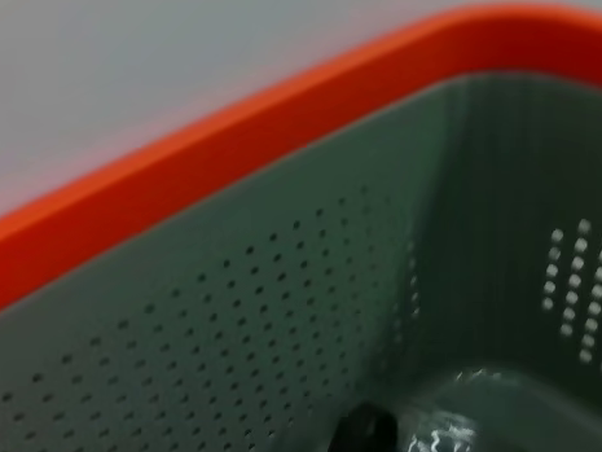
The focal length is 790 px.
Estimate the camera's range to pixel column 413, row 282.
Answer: Around 0.340 metres
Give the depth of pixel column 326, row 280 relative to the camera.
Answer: Around 0.307 metres
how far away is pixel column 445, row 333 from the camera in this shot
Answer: Around 0.368 metres
